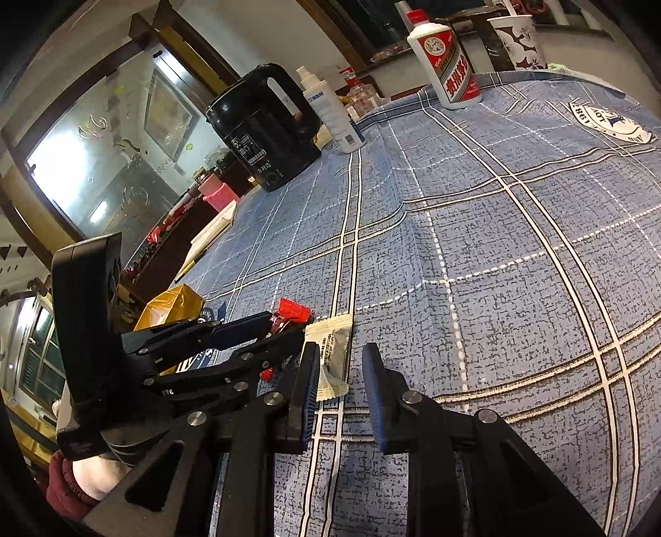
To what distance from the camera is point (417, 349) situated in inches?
5.08

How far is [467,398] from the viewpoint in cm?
9.8

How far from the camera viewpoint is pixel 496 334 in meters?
0.11

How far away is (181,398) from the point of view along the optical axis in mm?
95

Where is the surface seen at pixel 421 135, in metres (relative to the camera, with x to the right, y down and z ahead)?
(0.115, -0.203, 0.292)

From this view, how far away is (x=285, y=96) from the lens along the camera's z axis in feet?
1.28

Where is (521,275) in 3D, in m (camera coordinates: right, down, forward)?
(0.104, -0.005, 0.116)

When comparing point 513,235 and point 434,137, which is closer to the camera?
point 513,235

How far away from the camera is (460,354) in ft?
0.37

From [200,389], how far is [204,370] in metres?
0.01

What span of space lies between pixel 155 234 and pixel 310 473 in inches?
66.40

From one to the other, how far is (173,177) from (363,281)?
1.74 metres

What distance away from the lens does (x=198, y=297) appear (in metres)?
0.33

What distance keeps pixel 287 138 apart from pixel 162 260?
1197mm

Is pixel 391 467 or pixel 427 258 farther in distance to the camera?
pixel 427 258

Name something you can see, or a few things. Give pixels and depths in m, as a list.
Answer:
- red packet [294,310]: 0.185 m
- white packet [333,347]: 0.153 m

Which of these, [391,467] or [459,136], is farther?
[459,136]

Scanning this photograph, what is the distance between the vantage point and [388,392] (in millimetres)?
83
